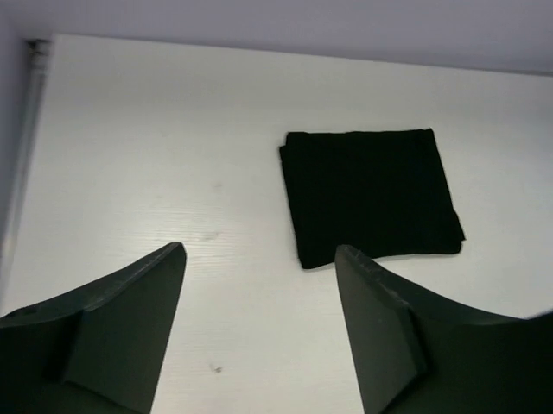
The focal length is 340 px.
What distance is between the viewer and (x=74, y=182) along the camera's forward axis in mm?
532

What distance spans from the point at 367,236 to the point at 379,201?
0.234ft

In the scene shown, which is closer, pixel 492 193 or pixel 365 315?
pixel 365 315

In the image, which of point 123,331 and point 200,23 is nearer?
point 123,331

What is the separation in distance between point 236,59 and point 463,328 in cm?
69.5

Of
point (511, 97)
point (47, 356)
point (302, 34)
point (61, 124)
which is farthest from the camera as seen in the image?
point (511, 97)

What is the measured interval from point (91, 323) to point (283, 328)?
1.487 feet

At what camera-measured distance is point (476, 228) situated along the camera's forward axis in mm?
605

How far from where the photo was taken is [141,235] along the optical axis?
0.518m

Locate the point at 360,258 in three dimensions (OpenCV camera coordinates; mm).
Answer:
(31, 16, 120)

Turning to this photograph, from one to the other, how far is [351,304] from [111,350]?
3.20 inches

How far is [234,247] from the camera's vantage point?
1.745 ft

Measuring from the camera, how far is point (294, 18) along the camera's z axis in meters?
0.599

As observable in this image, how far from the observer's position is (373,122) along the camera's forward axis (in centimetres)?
65.4

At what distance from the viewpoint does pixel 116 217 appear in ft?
1.713

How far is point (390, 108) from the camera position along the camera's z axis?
26.46 inches

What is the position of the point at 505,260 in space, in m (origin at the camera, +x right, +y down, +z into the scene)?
(0.410, 0.084, 0.591)
